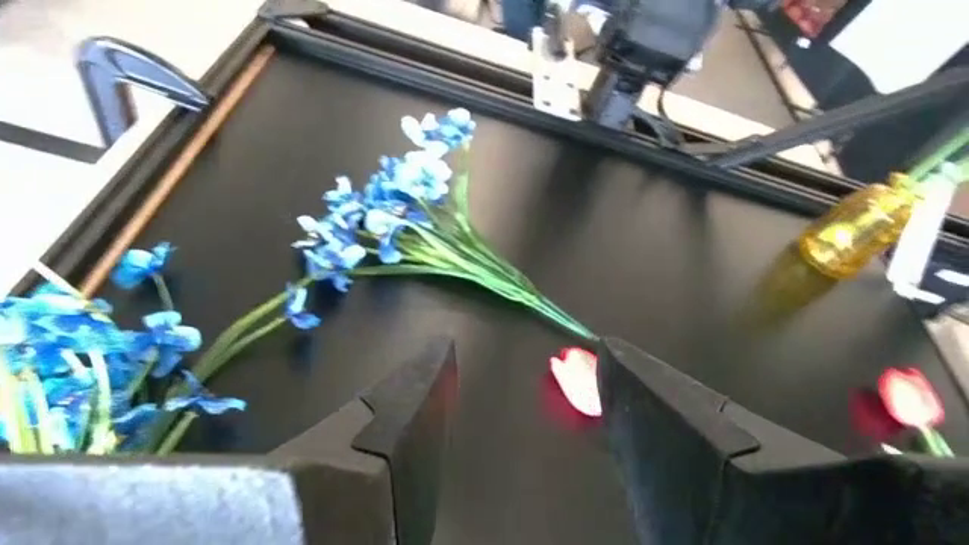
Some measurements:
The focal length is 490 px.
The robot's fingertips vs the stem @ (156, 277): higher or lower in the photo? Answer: Lower.
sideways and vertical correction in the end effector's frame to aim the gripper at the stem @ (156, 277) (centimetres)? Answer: Left by 21.8 cm; down by 4.9 cm.
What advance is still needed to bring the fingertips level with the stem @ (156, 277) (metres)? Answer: 0.189 m.
